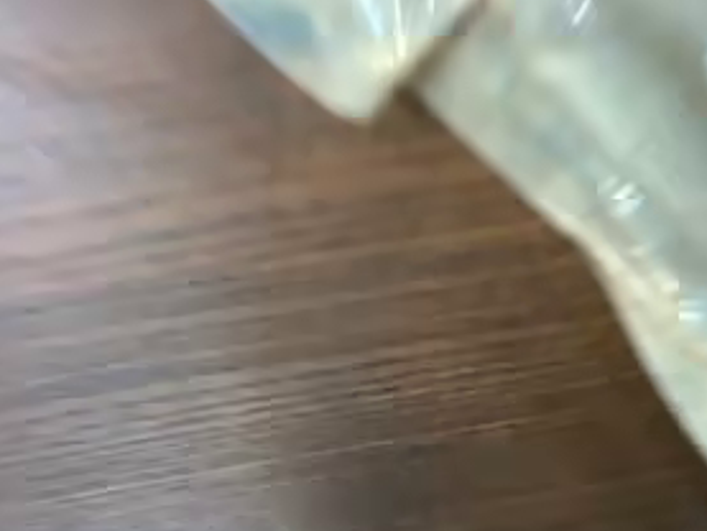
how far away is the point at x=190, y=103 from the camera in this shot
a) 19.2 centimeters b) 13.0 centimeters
b)
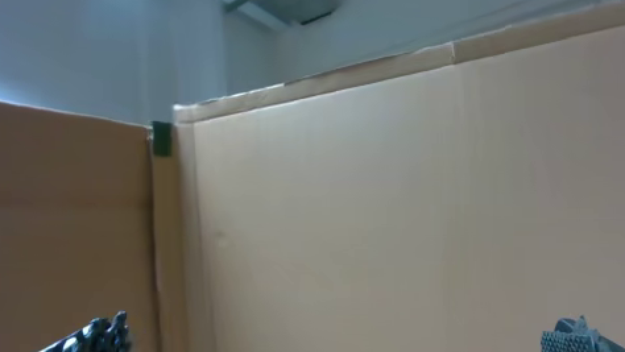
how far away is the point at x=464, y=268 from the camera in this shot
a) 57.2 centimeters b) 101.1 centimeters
a)
